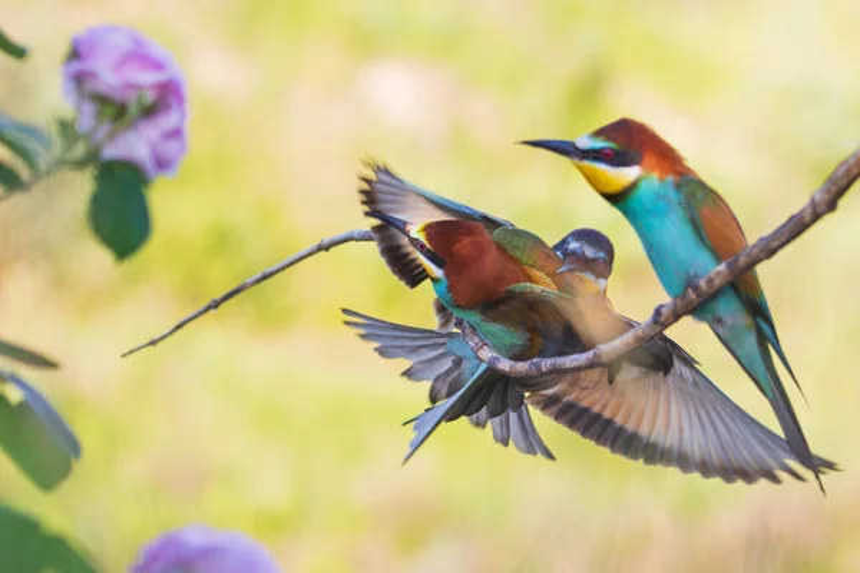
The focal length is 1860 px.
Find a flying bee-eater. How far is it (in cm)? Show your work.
Location: (598, 401)
Endpoints: (344, 311), (834, 466)
Apparent size = √((834 − 344)² + (466 − 311)²) = 514 px
Real size ≈ 29.0 cm
Distance from the camera = focal length × real size ÷ apparent size = 1860 × 29.0 ÷ 514 = 104.9 cm
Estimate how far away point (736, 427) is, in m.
1.018
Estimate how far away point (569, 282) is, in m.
1.012
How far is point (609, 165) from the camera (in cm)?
94.6
